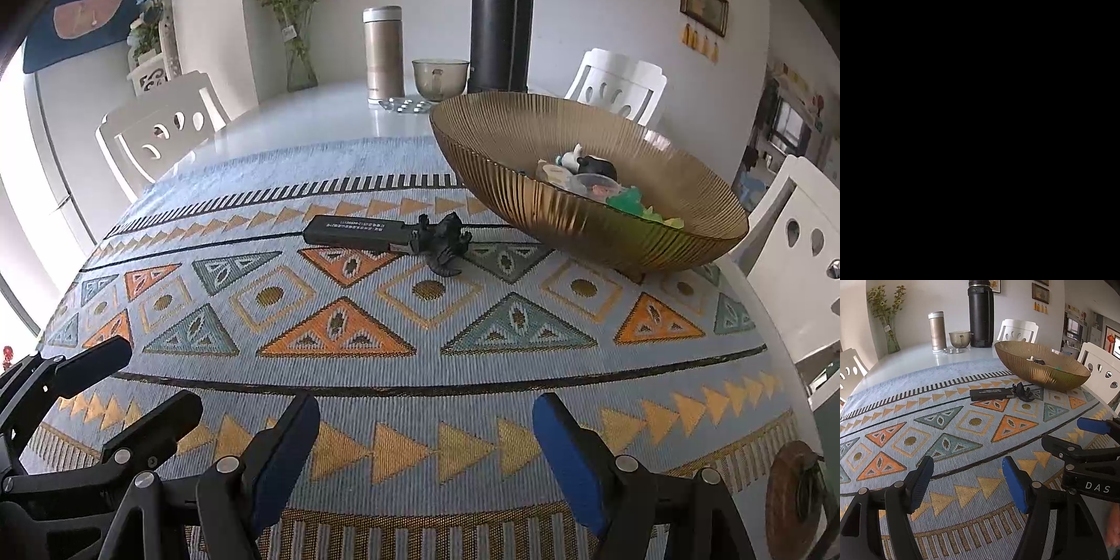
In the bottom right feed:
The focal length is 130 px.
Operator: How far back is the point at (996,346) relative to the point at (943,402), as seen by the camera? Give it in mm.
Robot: 62 mm
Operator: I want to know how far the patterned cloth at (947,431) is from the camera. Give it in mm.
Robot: 181 mm
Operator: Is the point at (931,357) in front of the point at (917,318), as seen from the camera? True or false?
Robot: true
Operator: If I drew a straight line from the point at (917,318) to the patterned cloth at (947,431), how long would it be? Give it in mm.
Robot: 898 mm
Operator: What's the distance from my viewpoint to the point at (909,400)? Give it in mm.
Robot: 234 mm
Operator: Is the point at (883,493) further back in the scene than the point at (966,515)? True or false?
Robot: false
